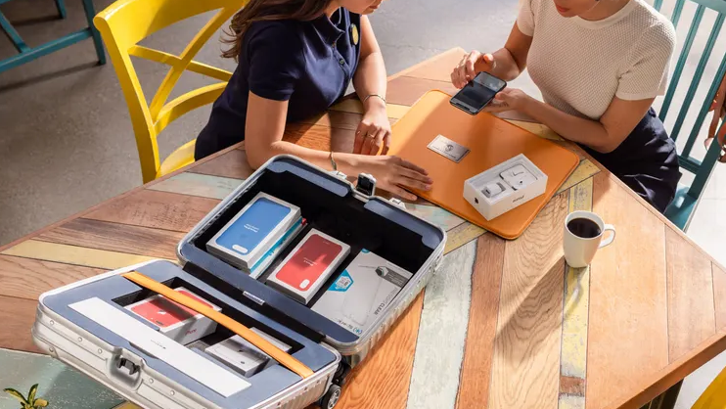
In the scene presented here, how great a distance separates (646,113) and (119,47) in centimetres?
122

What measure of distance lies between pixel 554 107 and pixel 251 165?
74 cm

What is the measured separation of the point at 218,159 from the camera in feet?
6.71

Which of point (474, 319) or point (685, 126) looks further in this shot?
point (685, 126)

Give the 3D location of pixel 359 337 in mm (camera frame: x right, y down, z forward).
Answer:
(-5, 218, 1626)

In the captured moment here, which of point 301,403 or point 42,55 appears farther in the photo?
point 42,55

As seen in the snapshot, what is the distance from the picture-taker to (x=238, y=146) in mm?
2073

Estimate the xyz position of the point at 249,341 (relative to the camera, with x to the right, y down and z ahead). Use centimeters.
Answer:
(-18, 21, 153)

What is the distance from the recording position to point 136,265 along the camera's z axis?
65.4 inches

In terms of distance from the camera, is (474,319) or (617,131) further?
(617,131)

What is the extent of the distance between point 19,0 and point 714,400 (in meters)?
3.06

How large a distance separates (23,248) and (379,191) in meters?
0.68

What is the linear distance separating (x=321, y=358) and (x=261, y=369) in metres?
0.11

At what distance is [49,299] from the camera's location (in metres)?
1.48

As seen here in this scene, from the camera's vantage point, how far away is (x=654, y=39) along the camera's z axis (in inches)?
82.3

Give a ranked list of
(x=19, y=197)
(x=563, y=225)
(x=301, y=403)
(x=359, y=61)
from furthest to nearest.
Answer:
(x=19, y=197)
(x=359, y=61)
(x=563, y=225)
(x=301, y=403)

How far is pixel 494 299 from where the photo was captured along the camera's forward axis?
1798mm

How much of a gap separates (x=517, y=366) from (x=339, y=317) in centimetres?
32

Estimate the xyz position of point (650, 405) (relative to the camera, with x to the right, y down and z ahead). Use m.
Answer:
(0.57, 0.40, 1.95)

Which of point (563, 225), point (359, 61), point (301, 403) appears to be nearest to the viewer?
point (301, 403)

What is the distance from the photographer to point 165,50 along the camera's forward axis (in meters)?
3.57

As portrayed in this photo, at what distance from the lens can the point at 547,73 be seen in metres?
2.30

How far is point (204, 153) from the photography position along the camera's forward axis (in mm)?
2345
